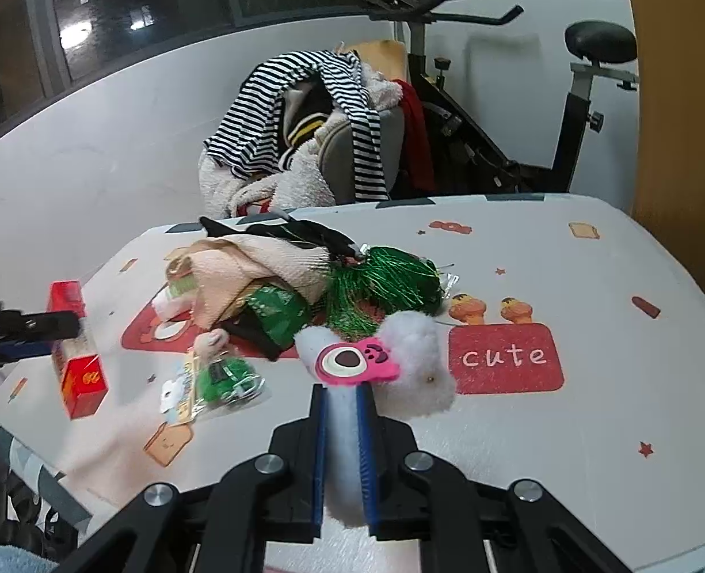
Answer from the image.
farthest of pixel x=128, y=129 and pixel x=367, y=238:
pixel x=128, y=129
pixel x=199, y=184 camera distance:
104.1 cm
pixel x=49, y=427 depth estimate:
27.4 cm
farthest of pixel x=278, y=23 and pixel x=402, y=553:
pixel x=278, y=23
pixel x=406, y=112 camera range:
85.9 cm
